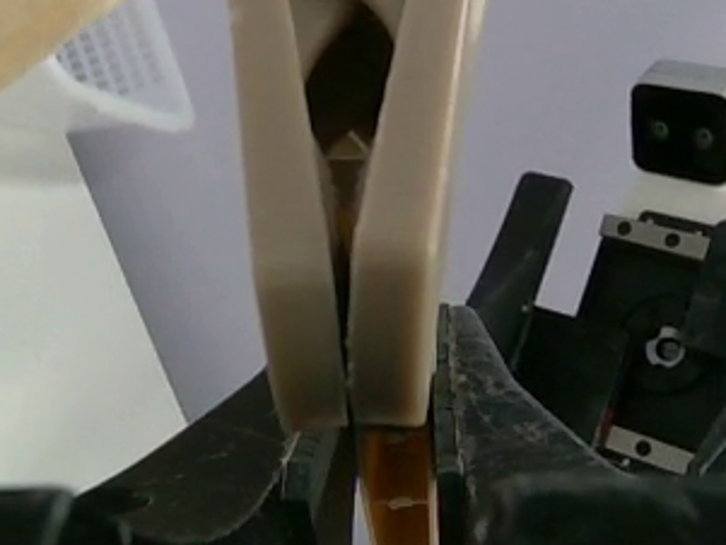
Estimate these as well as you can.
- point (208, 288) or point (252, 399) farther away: point (208, 288)
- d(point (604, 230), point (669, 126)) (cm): 4.8
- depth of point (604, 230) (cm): 37.2
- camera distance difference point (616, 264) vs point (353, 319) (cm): 29.2
